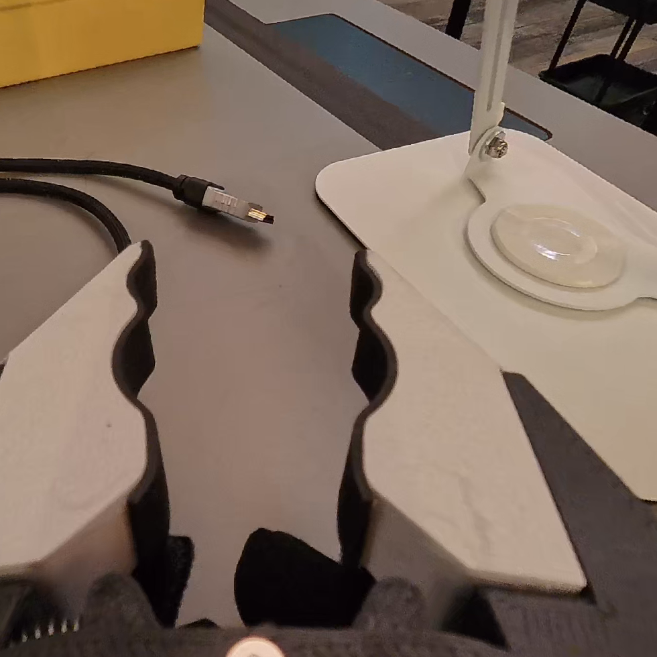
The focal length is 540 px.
How far does the metal-tipped plug at pixel (x=227, y=204) lie from the point of view of this shot? Round it.
=> ~10 inches
I'd like the distance from the camera to the spot at (x=287, y=147). Round it.
=> ~13 inches
Which is farther out, the spot at (x=525, y=395) or the spot at (x=355, y=391)?
=> the spot at (x=355, y=391)
Find the real distance, not the image one, between the spot at (x=302, y=259) and the metal-tipped plug at pixel (x=227, y=204). Round it.
=> ~2 inches
what is distance of the spot at (x=234, y=306) to the camera
Round it.
=> ~9 inches
Estimate how far from the lens the spot at (x=242, y=417) is. Round it.
=> ~8 inches
Quick one: depth of the spot at (x=362, y=224)? Round it.
=> ~11 inches
